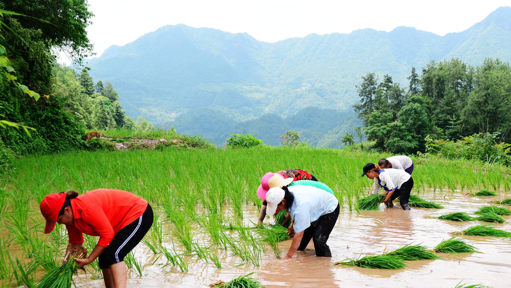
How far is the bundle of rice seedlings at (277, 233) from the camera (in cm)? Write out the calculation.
Edges: (262, 235), (287, 232)
Actual span ≈ 32.4 cm
Span in pixels = √((287 − 262)² + (235 − 232)²) = 25 px
Focal length ≈ 340 px
Depth = focal length × actual span / span in pixels = 340 × 32.4 / 25 = 440.6 cm
